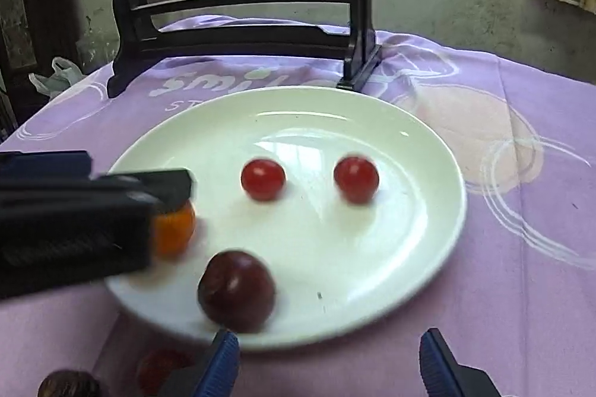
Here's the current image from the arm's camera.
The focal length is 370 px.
The span of the red tomato at (356, 174) from edge to edge is 3 cm.
In the real scene, the red tomato at (356, 174) and the lilac cloth at (590, 284) are separated by 18 cm, point to point.
Measured from the camera, the red tomato at (356, 174) is 24 cm away.
